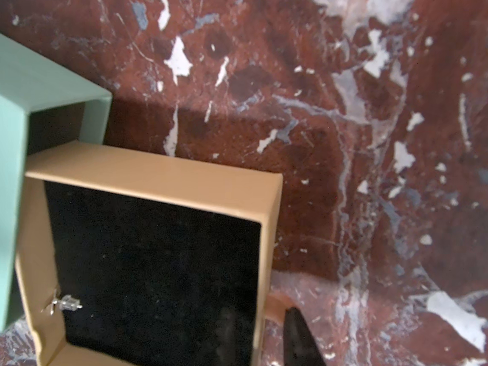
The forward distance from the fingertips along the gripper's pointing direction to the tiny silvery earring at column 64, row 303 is 16 mm.
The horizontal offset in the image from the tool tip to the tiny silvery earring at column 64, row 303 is 79 mm left.
